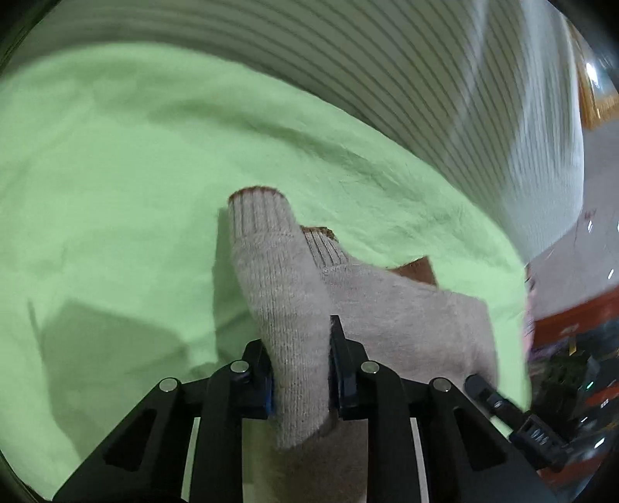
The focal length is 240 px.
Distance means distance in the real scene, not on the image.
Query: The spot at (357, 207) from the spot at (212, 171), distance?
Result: approx. 10.5 cm
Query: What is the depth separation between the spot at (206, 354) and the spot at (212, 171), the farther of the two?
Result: approx. 2.6 cm
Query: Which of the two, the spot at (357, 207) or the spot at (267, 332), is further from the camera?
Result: the spot at (357, 207)
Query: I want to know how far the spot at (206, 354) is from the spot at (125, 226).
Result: approx. 7.7 cm
